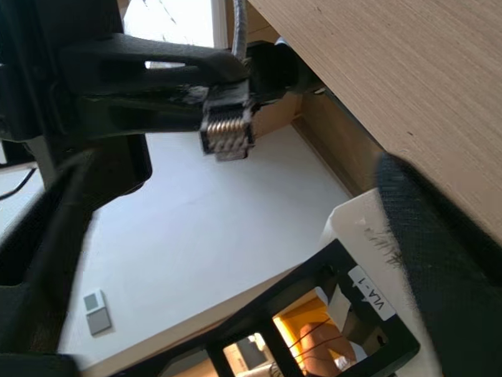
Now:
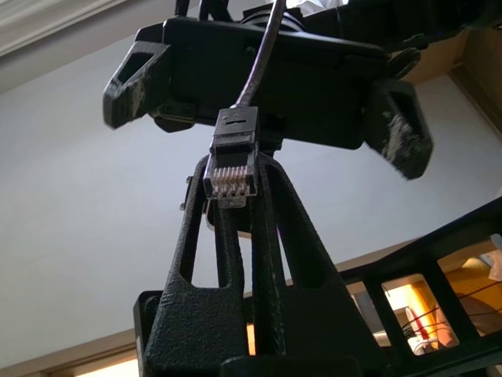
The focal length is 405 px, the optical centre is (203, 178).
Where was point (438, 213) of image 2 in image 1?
[294, 249]
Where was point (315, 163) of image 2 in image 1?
[182, 210]
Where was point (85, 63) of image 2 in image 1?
out of view
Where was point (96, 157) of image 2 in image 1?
out of view
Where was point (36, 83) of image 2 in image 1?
out of view
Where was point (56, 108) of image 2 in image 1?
out of view
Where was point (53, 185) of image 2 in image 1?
out of view
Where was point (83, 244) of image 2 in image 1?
out of view
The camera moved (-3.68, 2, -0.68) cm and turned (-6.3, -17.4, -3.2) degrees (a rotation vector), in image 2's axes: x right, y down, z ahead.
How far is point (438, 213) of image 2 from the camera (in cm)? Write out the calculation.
Match in image 1: (294, 249)
Lens distortion: small
Without the rotation = (294, 249) rotated by (6.3, 17.4, 3.2) degrees = (431, 219)
Disparity in x = 431 - 438 = -7 px, too small to triangulate
Estimated depth ≈ 150.5 cm
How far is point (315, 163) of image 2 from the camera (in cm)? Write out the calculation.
Match in image 1: (182, 210)
Lens distortion: small
Without the rotation = (182, 210) rotated by (6.3, 17.4, 3.2) degrees = (307, 168)
Disparity in x = 307 - 315 = -8 px, too small to triangulate
Estimated depth ≈ 175.5 cm
